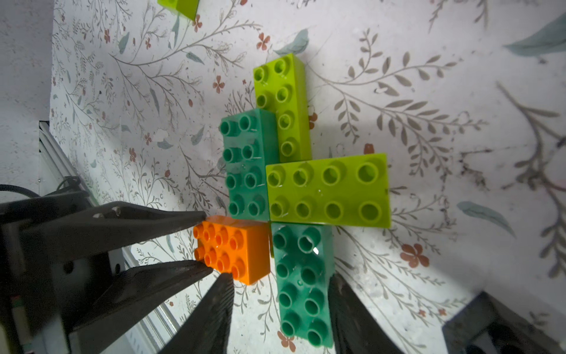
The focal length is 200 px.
Operator: How far across, left or right, is the orange brick from the jaws, in centimeters? No need to be exact.
Robot: 3 left
Operator: How far should I advance the hand so its fingertips are level with the orange brick, in centimeters? No need to be exact. Just the number.
Robot: 3
